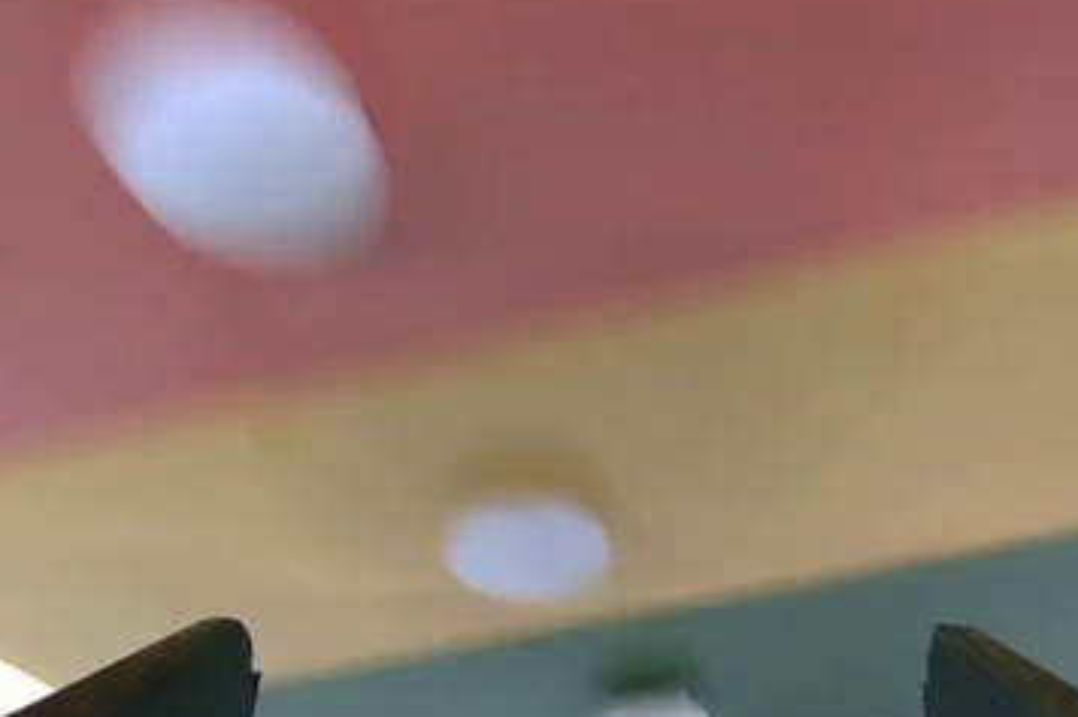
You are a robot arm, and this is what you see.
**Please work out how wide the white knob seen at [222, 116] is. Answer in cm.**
about 2.6 cm

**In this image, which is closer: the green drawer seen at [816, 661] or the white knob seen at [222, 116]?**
the white knob

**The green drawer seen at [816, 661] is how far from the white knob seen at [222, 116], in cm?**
about 14.4 cm

